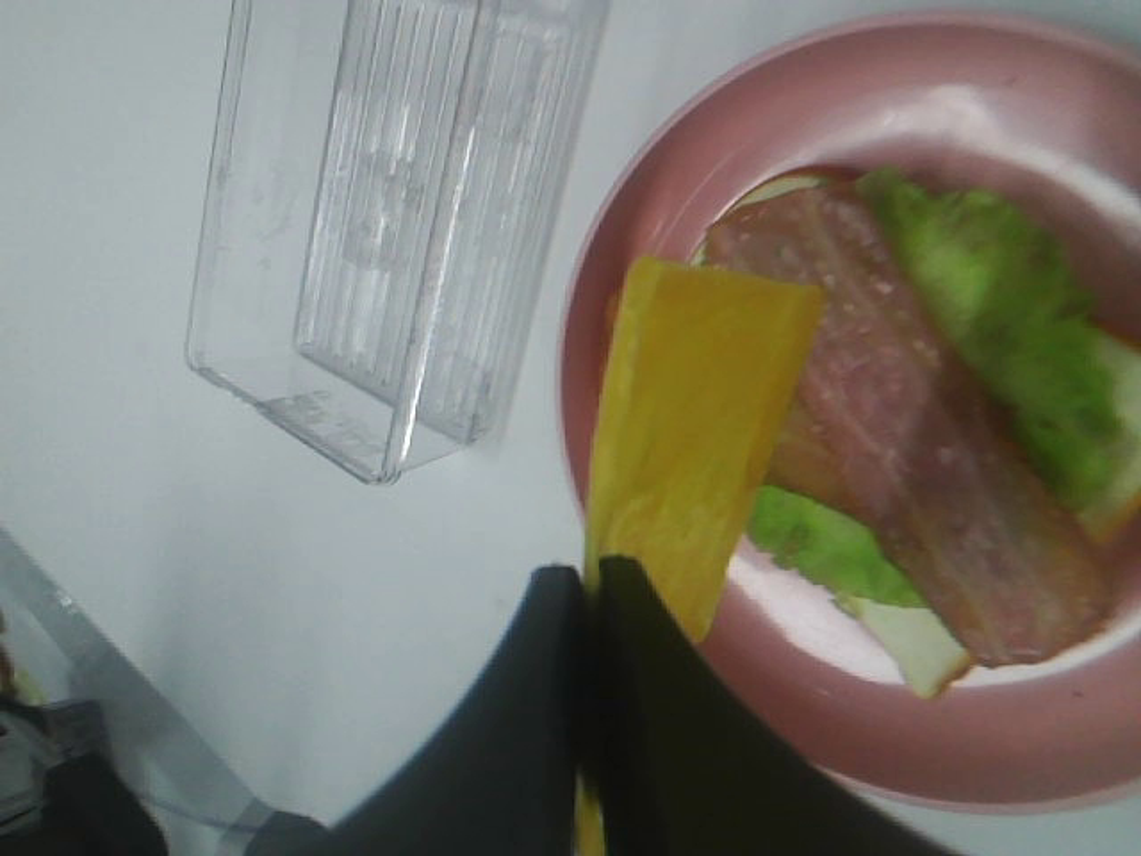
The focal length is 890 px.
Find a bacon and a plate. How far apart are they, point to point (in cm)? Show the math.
Bacon: pixel (897, 441), depth ≈ 23.1 cm
Plate: pixel (1020, 107), depth ≈ 23.2 cm
Gap across the image ≈ 9.2 cm
Depth gap = 23.2 − 23.1 = 0.1 cm
Total distance = √(gap across the image² + depth gap²) = √(9.2² + 0.1²) = 9.2 cm
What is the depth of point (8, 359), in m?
0.61
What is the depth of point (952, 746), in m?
0.24
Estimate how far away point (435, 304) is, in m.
0.37
